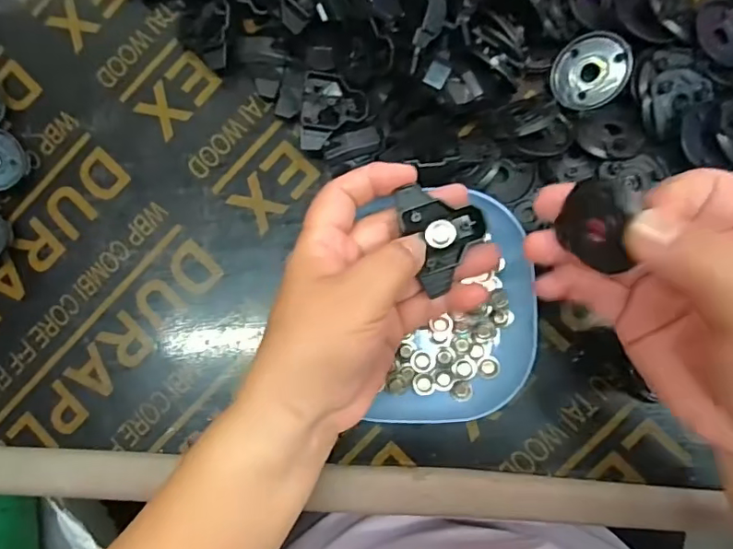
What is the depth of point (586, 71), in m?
0.323
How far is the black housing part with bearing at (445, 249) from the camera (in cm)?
28.0
